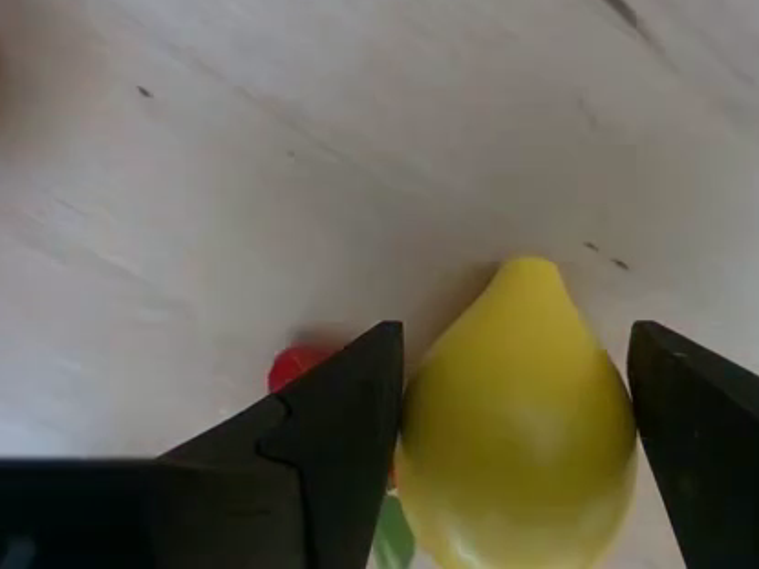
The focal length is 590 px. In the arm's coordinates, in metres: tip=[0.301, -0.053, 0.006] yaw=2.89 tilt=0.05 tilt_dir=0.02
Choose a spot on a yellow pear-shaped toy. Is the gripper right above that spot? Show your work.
Yellow pear-shaped toy: pixel (516, 414)
Spot straight below the gripper: (521, 349)
Error right in the picture ~ -0.001 m
Error up in the picture ~ -0.002 m
Picture right, in the arm's axes = (cos(yaw), sin(yaw)) = (cos(2.89), sin(2.89)) = (-0.969, 0.249)
Picture up, in the arm's axes = (-sin(yaw), cos(yaw)) = (-0.249, -0.969)
Move = error right * picture right + error up * picture up = -0.001 * (-0.969, 0.249) + (-0.002) * (-0.249, -0.969) = (0.001, 0.002) m
Goal = tip + move = (0.301, -0.053) + (0.001, 0.002) = (0.302, -0.051) m
Length of the move = sqrt(0.001**2 + 0.002**2) = 0.002 m
Lined up (within 0.02 m)? 0.002 < 0.02, so yes
